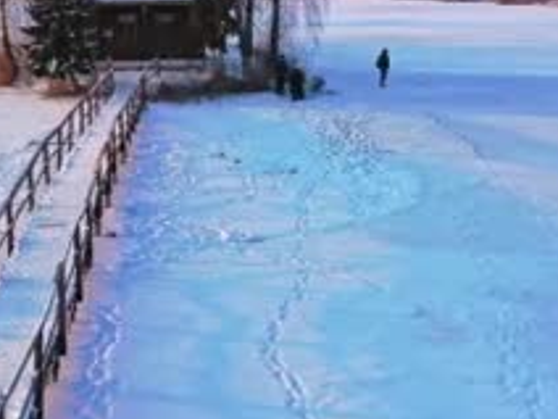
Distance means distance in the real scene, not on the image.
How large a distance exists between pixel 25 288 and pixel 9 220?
2.17 metres

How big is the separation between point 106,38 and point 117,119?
40.9 feet

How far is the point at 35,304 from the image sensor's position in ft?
35.0

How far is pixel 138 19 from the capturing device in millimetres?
32939

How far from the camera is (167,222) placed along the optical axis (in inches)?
636

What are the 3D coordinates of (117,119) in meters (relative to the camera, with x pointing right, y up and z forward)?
(-2.99, 1.65, 20.96)

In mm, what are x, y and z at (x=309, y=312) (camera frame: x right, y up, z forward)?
(302, -1096, 12626)

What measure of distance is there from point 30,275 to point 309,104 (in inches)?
773

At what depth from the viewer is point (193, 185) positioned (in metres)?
19.0

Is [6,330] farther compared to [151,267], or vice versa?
[151,267]

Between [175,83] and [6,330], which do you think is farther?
[175,83]

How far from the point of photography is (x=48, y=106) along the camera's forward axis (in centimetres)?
2993

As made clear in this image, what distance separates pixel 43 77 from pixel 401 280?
2092cm

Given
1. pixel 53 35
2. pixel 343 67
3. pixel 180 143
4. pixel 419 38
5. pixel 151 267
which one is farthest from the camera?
pixel 419 38

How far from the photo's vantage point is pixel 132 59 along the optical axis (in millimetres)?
33375

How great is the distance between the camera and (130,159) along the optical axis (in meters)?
20.8

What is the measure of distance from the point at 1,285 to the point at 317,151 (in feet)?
41.1

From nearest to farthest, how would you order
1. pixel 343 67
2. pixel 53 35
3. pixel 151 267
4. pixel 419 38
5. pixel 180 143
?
pixel 151 267 < pixel 180 143 < pixel 53 35 < pixel 343 67 < pixel 419 38

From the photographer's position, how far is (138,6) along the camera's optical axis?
105ft

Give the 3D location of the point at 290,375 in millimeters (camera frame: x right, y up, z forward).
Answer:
(86, -1506, 10726)

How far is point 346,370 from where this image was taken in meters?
11.0

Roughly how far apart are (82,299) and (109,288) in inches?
26.5

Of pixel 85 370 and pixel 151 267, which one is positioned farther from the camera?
pixel 151 267
